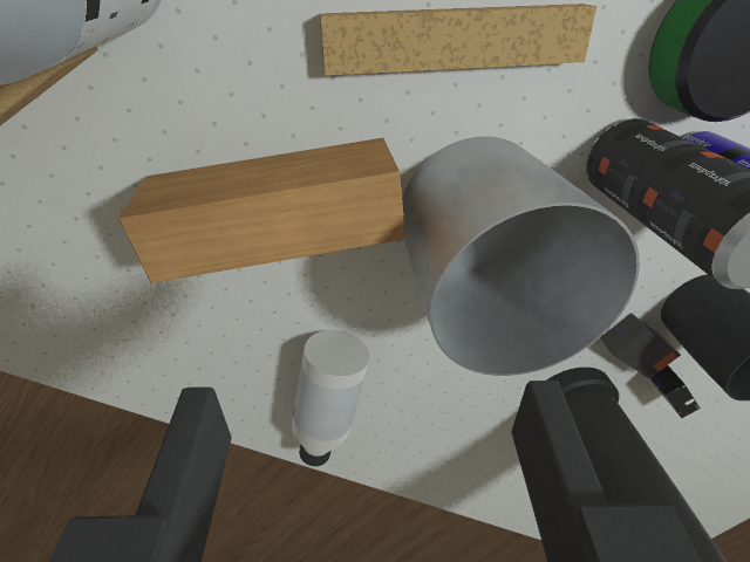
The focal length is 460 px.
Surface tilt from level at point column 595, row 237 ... 88 degrees
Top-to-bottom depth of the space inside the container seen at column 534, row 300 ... 10.7 cm
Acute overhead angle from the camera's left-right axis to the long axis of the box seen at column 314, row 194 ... 7 degrees
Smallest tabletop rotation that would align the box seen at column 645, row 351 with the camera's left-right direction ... 38 degrees
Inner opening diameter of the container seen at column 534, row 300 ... 11.4 cm
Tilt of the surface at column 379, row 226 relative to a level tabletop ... 0 degrees
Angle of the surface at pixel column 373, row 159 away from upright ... 0 degrees
